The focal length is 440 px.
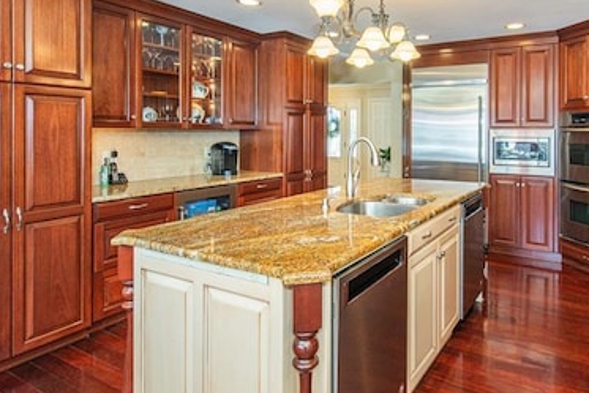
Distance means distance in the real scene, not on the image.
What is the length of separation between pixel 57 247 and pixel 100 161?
97 centimetres

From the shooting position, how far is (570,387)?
2.13m

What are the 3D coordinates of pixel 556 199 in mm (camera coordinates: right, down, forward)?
(2618, 40, 3995)

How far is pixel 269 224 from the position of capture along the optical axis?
200cm

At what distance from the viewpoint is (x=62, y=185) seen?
287 cm

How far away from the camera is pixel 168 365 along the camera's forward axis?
5.72 ft

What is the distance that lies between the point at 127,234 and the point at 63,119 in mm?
1378

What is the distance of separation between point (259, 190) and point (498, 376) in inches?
101

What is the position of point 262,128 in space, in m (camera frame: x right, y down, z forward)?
(-0.29, -0.72, 4.58)

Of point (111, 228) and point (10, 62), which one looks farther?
point (111, 228)

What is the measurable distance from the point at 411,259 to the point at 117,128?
2459 mm

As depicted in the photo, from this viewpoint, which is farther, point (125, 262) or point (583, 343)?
point (583, 343)

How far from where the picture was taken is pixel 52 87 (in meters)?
2.76

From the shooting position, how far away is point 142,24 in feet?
11.5

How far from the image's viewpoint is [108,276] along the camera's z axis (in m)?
3.19

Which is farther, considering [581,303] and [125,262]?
[581,303]

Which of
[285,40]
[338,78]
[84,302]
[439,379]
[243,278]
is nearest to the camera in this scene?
[243,278]

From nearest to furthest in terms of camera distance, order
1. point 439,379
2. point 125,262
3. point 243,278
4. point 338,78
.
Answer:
point 243,278 < point 125,262 < point 439,379 < point 338,78

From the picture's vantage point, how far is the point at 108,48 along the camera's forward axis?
331 cm

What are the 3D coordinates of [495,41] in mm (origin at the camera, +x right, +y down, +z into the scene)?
(2105, -1623, 4153)

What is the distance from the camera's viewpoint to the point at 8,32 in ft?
8.35

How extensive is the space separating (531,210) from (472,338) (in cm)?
203

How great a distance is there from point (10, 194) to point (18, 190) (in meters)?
0.04
